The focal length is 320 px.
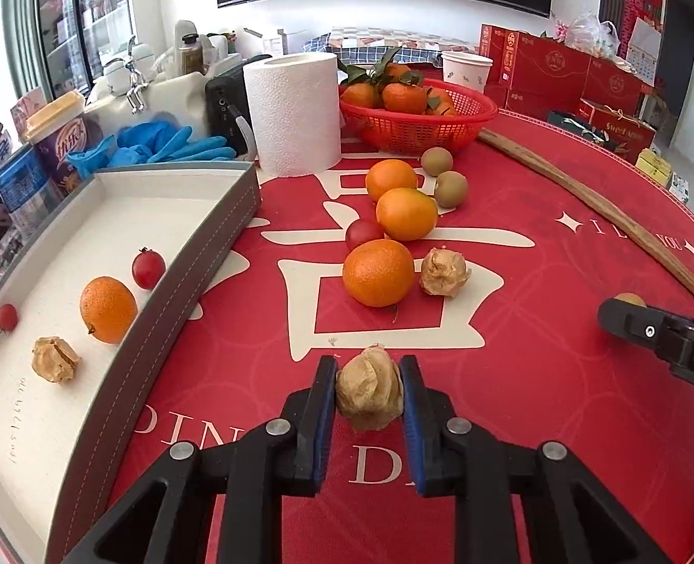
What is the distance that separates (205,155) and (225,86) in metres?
0.070

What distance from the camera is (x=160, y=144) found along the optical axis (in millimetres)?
261

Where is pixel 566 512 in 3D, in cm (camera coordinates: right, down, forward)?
(4.4, 4.7, 4.1)

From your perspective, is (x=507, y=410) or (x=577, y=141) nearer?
(x=507, y=410)

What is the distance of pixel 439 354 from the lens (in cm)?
14.6

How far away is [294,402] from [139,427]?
0.097 meters

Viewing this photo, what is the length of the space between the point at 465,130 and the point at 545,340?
7.57 inches

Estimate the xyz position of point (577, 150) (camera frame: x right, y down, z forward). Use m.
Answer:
(0.306, -0.179, 0.321)

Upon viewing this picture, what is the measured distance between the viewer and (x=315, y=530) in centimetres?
9.6

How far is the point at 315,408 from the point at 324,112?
0.225 m

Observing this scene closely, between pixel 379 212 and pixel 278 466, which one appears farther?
pixel 379 212

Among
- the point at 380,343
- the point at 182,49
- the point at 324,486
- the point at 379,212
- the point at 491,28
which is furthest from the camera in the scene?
the point at 491,28

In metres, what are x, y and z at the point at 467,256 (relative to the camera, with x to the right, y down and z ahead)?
(0.075, -0.016, 0.189)

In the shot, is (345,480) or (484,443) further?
(345,480)

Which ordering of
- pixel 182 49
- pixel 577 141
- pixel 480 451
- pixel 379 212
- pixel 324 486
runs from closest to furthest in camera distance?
pixel 480 451
pixel 324 486
pixel 379 212
pixel 182 49
pixel 577 141

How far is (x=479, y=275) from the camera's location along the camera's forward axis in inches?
7.00

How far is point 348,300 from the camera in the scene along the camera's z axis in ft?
0.558

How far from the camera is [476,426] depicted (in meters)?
0.074

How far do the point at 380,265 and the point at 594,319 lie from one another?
0.137 meters

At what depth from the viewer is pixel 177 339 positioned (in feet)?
0.515

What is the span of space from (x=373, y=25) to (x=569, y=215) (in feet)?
5.811

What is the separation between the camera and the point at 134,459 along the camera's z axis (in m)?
0.111

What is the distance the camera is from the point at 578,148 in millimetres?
328
